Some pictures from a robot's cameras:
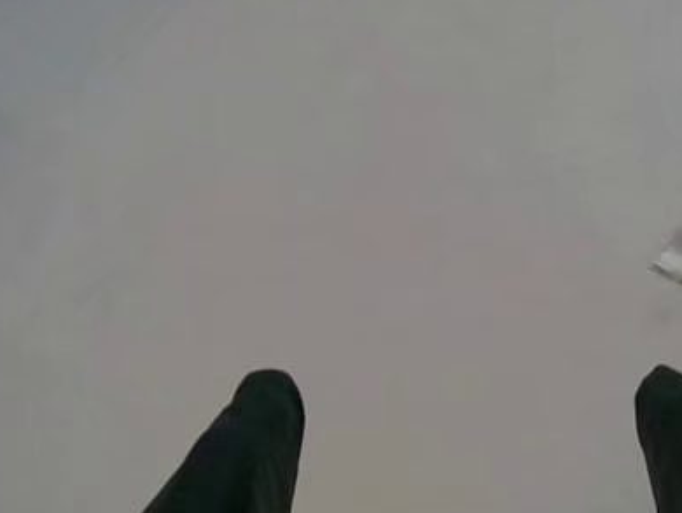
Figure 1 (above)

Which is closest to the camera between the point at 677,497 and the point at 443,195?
The point at 677,497
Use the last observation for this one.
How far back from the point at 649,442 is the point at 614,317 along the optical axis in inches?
Approximately 12.7 inches
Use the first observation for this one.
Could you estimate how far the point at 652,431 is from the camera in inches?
Approximately 3.7 inches
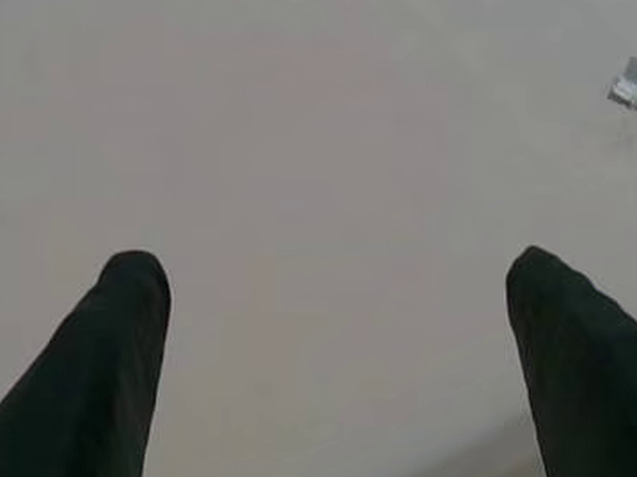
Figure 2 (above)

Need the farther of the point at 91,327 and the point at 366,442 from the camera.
The point at 366,442
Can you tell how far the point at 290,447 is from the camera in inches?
Approximately 14.6 inches
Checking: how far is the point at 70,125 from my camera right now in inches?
Approximately 19.0 inches
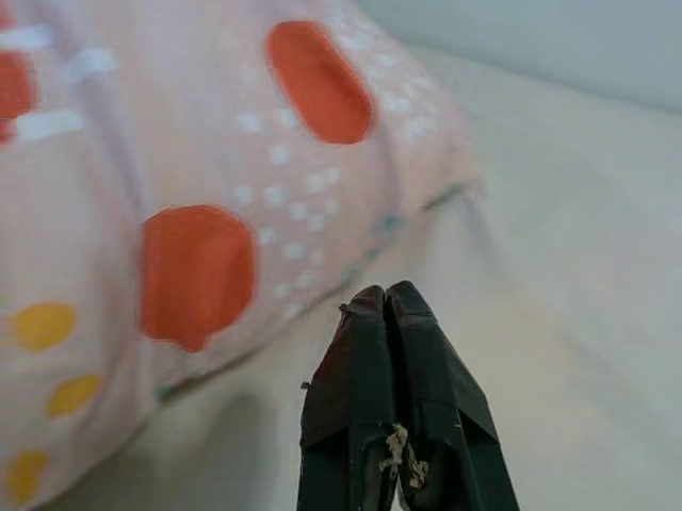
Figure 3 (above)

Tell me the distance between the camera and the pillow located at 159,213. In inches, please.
Approximately 4.9 inches
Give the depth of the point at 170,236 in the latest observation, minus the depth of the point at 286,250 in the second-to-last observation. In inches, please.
-11.8 inches
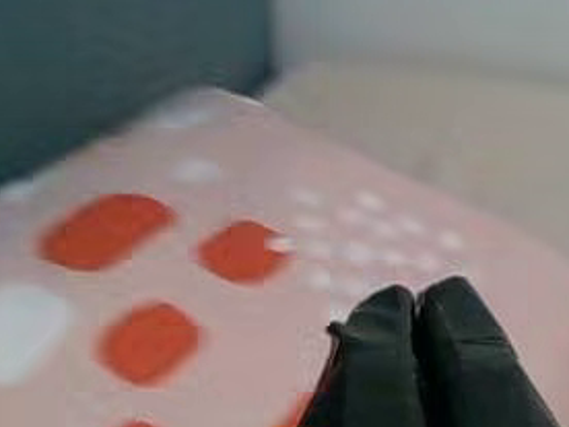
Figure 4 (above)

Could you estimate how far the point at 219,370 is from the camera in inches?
Approximately 14.6 inches
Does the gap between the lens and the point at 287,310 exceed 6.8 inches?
Yes
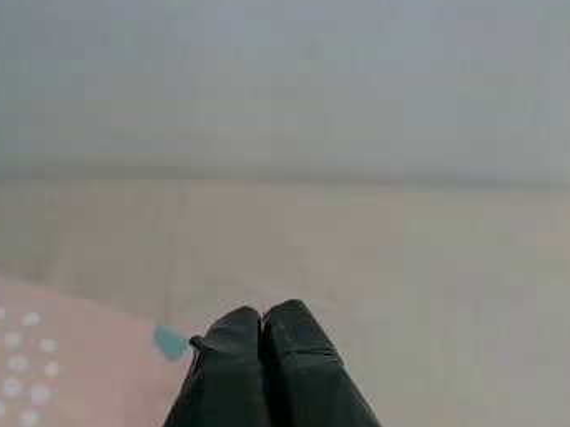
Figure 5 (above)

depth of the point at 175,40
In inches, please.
Approximately 32.2 inches
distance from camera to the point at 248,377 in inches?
Approximately 3.0 inches
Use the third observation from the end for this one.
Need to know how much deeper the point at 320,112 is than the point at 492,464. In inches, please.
Approximately 4.6 inches
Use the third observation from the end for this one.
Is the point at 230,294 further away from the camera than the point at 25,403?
Yes
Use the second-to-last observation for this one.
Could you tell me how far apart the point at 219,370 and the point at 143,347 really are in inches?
Approximately 1.4 inches
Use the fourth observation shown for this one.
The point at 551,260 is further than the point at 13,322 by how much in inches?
Approximately 5.2 inches
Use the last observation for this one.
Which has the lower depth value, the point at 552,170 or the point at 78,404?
The point at 78,404
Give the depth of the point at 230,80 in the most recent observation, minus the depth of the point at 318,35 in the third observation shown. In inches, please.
26.0 inches
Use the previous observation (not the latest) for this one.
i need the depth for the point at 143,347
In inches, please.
Approximately 14.5 inches
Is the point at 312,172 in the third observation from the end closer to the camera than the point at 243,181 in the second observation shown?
Yes
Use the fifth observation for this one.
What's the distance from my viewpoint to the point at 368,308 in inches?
Approximately 27.5 inches
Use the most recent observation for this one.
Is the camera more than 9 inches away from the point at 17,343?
Yes
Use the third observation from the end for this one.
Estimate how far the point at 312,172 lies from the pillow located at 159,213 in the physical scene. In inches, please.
Approximately 2.9 inches
